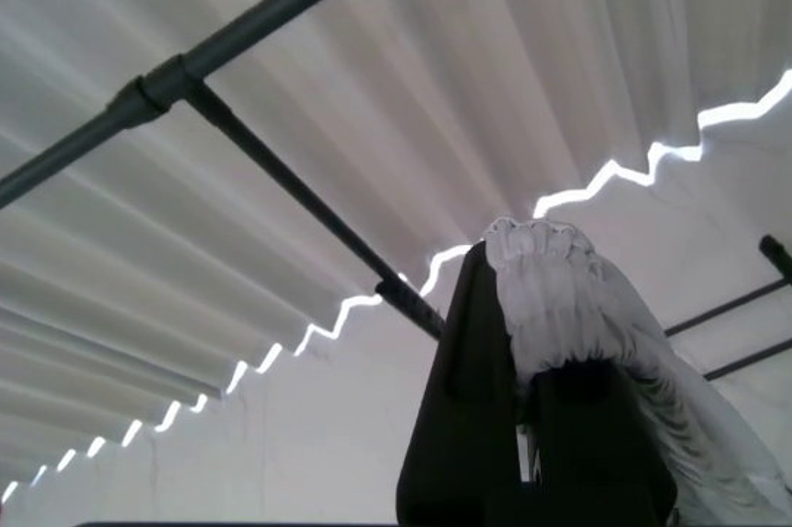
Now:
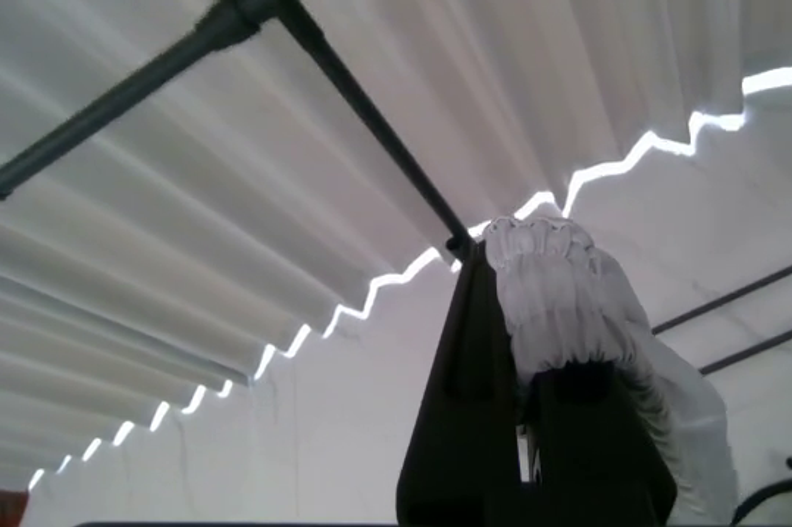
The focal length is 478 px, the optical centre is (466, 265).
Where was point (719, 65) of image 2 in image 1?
[673, 97]
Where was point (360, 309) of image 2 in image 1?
[331, 329]
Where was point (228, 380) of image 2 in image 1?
[202, 395]
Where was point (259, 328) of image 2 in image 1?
[231, 346]
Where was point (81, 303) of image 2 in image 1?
[53, 321]
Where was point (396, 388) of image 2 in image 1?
[361, 408]
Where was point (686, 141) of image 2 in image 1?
[646, 172]
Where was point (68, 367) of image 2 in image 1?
[41, 383]
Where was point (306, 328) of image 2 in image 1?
[277, 346]
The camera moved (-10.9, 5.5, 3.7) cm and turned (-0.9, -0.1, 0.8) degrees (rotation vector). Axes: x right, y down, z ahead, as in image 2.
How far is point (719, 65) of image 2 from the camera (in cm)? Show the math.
Same point in image 1: (673, 97)
Lens distortion: small
Without the rotation = (673, 97) rotated by (0.9, 0.1, -0.8) degrees = (673, 85)
Disparity in x = 673 − 719 = -46 px
Pixels from centre = 673 − 466 = 207 px
Depth = (focal length × move right − pixels from centre × move ahead) ÷ disparity = (478 × (-10.9) − 207 × 3.7) ÷ (-46) = (-5210.2 − 765.9) ÷ (-46) = -5976.1 ÷ (-46) = 129.9 cm
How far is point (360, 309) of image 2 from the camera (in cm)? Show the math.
Same point in image 1: (331, 329)
Lens distortion: small
Without the rotation = (331, 329) rotated by (0.9, 0.1, -0.8) degrees = (333, 323)
Disparity in x = 333 − 360 = -27 px
Pixels from centre = 333 − 466 = -133 px
Depth = (focal length × move right − pixels from centre × move ahead) ÷ disparity = (478 × (-10.9) − (-133) × 3.7) ÷ (-27) = (-5210.2 − (-492.1)) ÷ (-27) = -4718.1 ÷ (-27) = 174.7 cm
